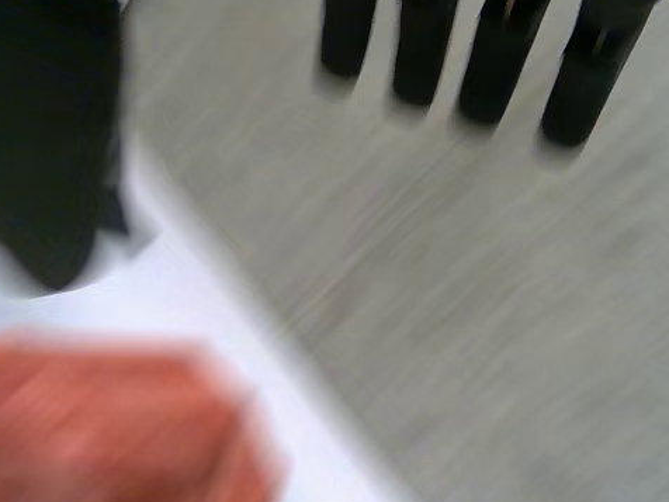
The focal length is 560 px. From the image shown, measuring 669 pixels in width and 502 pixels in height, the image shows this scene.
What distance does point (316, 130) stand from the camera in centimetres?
74.7

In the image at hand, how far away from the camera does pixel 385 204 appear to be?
0.699 m

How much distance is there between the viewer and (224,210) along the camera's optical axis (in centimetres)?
82.8

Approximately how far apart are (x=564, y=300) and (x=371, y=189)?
26.5 centimetres

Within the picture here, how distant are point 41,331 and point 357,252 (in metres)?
0.389

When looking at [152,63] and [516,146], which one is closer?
[516,146]

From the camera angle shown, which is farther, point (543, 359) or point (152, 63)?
point (152, 63)

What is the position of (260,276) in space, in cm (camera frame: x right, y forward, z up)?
(-10.2, 76.8, -3.5)

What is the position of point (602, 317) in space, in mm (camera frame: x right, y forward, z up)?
(286, 587, -71)

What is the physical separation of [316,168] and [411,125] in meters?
0.142

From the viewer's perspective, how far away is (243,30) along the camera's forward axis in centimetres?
80.8

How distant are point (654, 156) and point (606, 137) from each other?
5.0 centimetres

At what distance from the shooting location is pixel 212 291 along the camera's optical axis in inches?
24.85

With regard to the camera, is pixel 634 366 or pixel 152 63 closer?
pixel 634 366

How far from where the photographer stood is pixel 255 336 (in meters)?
0.626

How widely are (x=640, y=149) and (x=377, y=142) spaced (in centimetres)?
29.7

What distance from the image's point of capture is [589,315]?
593 mm

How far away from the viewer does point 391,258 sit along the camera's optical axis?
697 mm

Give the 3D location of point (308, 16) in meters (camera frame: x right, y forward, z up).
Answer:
(-0.035, 0.754, 0.321)

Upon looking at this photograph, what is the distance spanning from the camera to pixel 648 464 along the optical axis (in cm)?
56.8

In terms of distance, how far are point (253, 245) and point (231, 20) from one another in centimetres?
33.8
